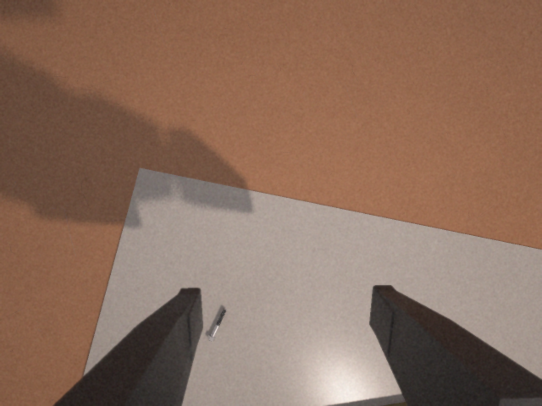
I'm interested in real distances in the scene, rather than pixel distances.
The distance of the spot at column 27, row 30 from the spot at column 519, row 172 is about 453 mm.
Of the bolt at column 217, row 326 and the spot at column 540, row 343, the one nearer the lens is the bolt at column 217, row 326.
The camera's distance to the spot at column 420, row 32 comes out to 270 mm.
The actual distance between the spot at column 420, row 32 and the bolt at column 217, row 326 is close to 339 mm.
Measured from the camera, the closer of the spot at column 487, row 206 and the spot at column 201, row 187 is the spot at column 201, row 187.
